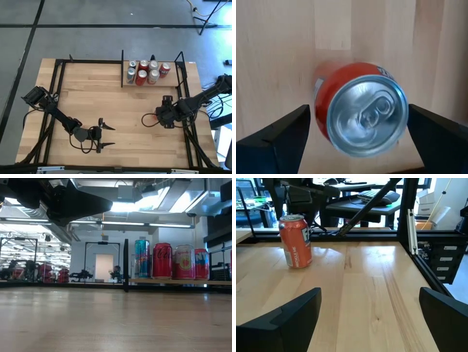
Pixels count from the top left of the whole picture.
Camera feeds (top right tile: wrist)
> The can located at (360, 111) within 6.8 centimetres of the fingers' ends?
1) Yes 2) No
1) Yes
